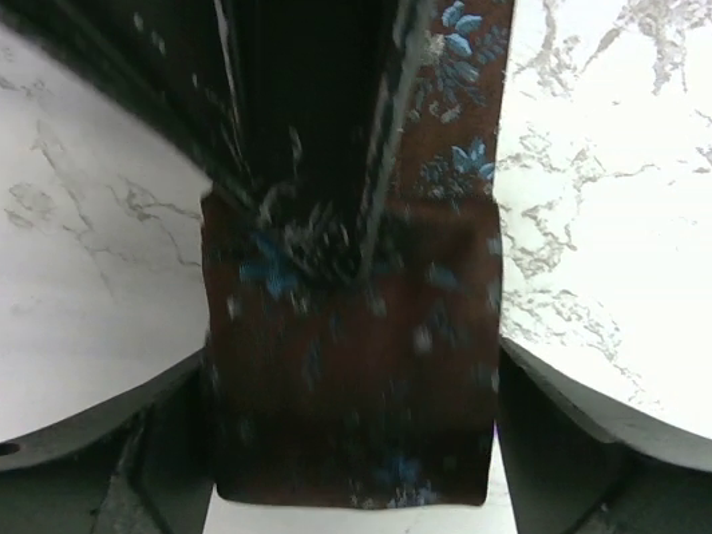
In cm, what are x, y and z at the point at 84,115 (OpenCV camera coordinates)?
(-7.2, -4.0, 14.2)

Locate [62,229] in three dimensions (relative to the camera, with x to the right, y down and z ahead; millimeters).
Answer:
(-82, -10, 147)

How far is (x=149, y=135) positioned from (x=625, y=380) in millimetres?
155

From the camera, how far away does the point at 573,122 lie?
14.4 centimetres

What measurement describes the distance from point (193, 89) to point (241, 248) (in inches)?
1.40

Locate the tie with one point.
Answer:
[351,404]

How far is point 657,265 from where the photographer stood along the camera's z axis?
15.1cm

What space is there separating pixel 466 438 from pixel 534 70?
9.8 centimetres

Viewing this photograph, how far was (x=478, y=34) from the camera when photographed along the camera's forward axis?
0.345 feet

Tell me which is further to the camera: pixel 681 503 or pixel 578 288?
pixel 578 288

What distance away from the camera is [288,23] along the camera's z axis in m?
0.070

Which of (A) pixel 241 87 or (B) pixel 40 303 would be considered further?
(B) pixel 40 303

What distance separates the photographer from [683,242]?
0.492 feet

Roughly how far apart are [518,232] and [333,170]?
79 millimetres

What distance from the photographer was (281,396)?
11.1 cm

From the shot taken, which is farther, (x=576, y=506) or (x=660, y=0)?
(x=660, y=0)

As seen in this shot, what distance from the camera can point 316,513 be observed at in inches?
6.43

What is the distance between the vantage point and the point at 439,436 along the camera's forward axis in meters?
0.111
